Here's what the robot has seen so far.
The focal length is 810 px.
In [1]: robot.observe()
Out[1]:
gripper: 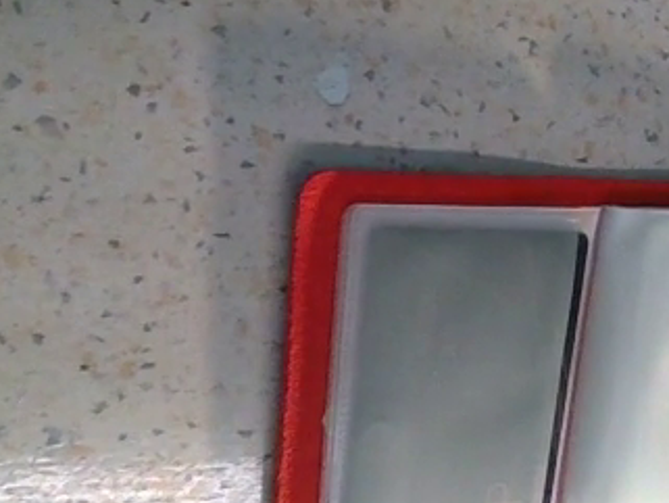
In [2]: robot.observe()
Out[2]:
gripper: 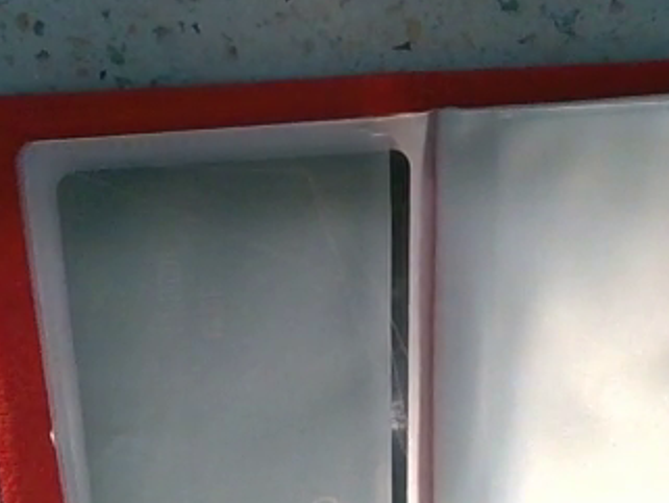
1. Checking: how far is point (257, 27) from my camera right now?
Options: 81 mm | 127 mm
127 mm
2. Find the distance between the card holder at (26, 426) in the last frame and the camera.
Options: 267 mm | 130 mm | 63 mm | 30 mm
130 mm
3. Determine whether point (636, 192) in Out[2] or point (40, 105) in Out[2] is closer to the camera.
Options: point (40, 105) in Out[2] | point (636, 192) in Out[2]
point (40, 105) in Out[2]
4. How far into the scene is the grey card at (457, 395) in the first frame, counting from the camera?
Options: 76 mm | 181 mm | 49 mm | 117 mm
181 mm
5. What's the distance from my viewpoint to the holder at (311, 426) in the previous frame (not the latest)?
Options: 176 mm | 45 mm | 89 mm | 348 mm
176 mm
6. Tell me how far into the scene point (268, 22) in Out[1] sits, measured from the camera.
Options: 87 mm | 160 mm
160 mm
